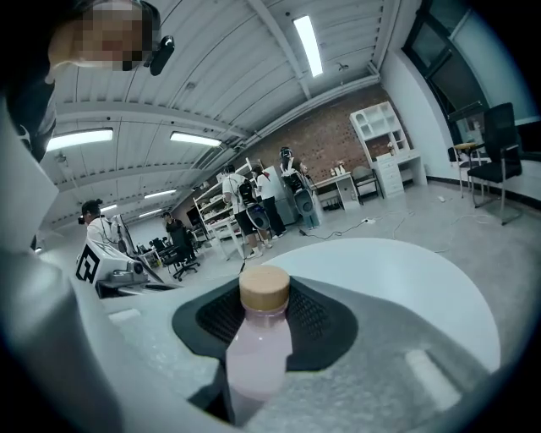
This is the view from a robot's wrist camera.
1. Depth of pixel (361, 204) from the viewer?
around 2.39 m
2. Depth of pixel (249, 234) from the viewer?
around 2.03 m
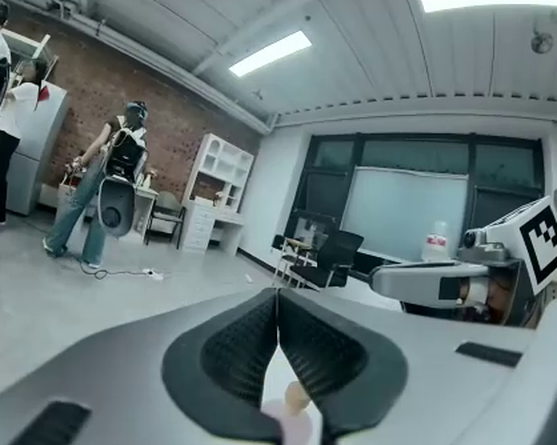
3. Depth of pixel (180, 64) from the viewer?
around 2.59 m
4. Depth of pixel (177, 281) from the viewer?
around 1.93 m
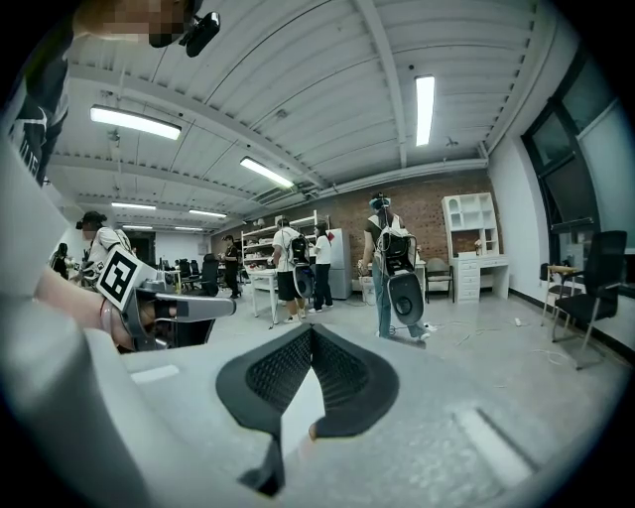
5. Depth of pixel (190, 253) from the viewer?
around 5.34 m
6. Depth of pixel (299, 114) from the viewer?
around 1.63 m
